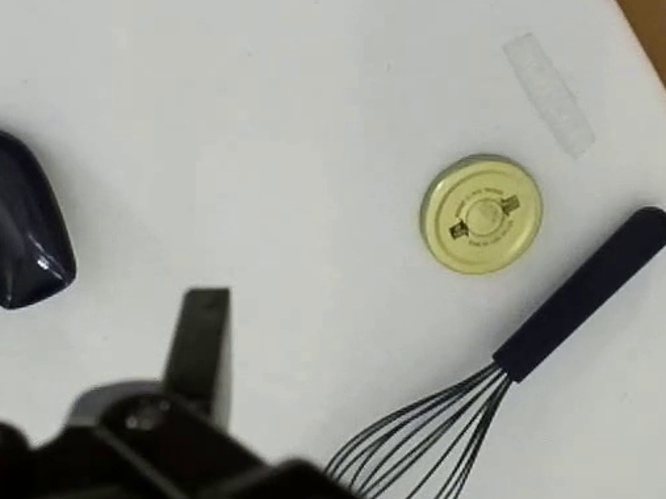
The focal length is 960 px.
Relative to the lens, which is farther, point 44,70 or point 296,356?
point 296,356

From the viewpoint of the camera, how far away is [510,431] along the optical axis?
0.589 meters

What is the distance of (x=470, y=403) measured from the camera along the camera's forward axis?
57.1cm

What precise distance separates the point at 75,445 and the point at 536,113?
1.388 ft

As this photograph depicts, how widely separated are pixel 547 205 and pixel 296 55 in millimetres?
165

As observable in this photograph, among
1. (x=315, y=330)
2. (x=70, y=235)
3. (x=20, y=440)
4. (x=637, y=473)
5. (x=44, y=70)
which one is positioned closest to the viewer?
(x=20, y=440)

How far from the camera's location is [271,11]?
17.86 inches

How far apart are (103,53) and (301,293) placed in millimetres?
164

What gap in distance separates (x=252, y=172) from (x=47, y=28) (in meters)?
0.120

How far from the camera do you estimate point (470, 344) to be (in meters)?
0.556

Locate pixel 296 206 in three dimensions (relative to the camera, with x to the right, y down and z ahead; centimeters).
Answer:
(-1.9, -2.2, 49.8)

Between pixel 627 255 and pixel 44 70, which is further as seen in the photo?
pixel 627 255

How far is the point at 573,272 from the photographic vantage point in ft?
1.808

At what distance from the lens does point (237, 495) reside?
0.308 feet

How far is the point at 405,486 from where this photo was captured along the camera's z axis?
0.586 metres

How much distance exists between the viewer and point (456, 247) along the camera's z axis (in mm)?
517

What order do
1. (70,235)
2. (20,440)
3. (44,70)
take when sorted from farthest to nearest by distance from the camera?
(70,235) > (44,70) > (20,440)

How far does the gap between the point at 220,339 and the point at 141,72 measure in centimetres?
33.7

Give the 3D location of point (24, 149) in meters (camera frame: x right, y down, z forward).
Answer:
(-0.143, -0.047, 0.445)

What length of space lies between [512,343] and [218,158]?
20.0cm

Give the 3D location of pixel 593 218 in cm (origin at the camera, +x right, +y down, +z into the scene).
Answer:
(14.5, -1.7, 53.9)

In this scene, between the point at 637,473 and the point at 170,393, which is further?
the point at 637,473

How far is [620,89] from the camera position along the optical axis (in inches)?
20.11
